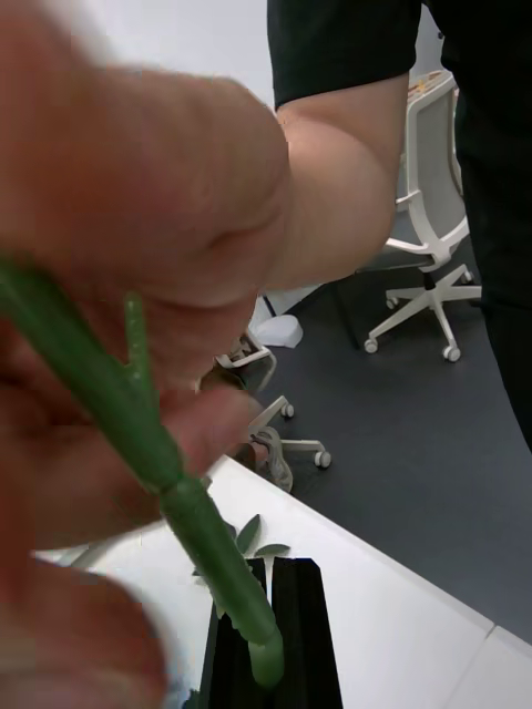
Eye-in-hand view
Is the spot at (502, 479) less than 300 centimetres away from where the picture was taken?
Yep
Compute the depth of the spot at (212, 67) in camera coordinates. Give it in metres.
About 2.140 metres
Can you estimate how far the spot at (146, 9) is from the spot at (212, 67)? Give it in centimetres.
About 36.5 centimetres
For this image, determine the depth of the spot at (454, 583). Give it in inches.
About 45.2 inches
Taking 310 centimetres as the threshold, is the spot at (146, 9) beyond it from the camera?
Nope
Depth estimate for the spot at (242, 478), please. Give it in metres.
About 0.672 metres
